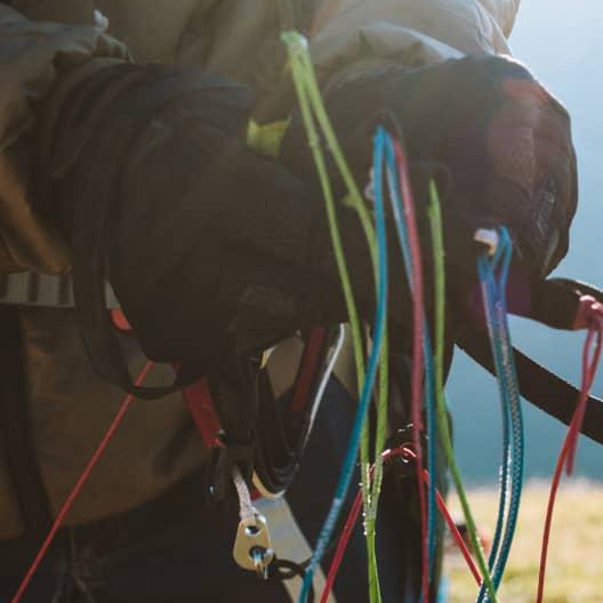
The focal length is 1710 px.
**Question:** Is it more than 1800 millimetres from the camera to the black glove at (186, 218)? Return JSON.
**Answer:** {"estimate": false}

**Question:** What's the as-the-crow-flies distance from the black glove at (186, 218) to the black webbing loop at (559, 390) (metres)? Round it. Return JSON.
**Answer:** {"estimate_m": 0.24}

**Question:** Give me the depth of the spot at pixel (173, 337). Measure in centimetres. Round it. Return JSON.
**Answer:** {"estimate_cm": 102}

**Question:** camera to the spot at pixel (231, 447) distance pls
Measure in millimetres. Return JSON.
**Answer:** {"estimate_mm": 1117}

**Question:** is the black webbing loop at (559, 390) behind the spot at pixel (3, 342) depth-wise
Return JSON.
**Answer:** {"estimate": false}

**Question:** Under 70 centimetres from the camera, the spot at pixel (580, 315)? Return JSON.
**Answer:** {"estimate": false}

